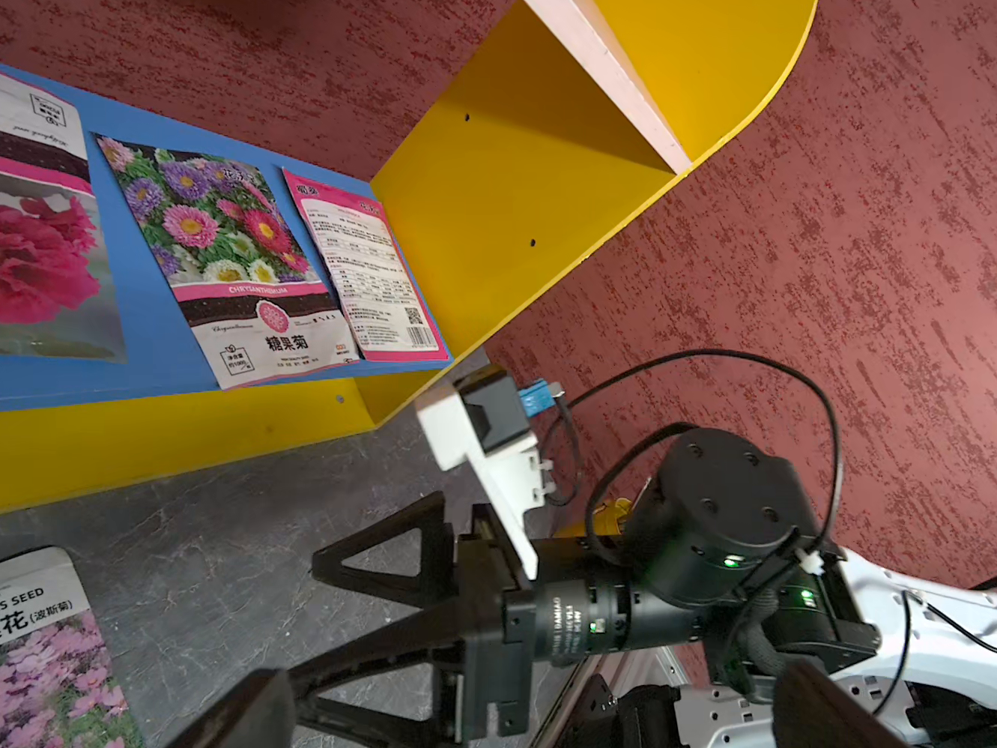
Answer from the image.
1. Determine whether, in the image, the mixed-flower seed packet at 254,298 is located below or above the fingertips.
Above.
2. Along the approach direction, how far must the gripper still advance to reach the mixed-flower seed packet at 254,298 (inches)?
10.8 in.
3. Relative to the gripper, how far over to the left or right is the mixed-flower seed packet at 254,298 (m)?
0.188 m to the left.
